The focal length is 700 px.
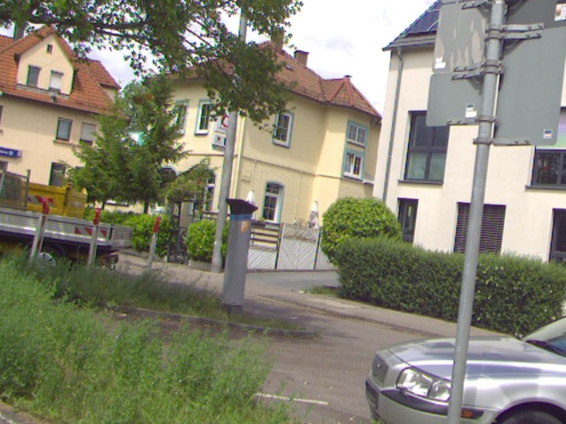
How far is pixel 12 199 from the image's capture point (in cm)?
1542

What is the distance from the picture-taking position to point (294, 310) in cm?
1675

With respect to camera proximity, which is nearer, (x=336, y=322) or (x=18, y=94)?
(x=336, y=322)

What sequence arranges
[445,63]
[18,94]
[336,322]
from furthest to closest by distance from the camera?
1. [18,94]
2. [336,322]
3. [445,63]

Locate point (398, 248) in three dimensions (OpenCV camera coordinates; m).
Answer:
(3.07, 0.92, 18.34)

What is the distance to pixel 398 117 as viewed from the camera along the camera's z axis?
22796 millimetres

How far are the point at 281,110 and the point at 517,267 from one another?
6.92m

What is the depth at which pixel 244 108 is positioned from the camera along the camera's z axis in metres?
13.9

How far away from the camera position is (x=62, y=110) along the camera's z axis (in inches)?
1985

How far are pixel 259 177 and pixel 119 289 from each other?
58.2 feet

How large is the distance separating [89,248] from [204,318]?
401cm

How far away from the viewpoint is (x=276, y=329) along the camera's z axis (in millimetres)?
11658

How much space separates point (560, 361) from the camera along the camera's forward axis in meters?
4.47

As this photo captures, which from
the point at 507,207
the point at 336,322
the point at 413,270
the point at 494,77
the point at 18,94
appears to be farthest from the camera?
the point at 18,94

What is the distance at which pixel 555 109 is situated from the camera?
3.52 m

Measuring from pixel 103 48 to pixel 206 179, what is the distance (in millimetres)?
12052

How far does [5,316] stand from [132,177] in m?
22.0

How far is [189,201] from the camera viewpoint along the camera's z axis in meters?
25.7

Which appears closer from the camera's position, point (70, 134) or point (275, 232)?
point (275, 232)

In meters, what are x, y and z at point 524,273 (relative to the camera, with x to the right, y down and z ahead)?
(5.56, 1.36, 15.38)

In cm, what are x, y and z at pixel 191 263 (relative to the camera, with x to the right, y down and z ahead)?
(-302, 172, 2512)

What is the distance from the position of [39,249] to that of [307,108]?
19.2 meters

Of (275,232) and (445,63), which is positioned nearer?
(445,63)
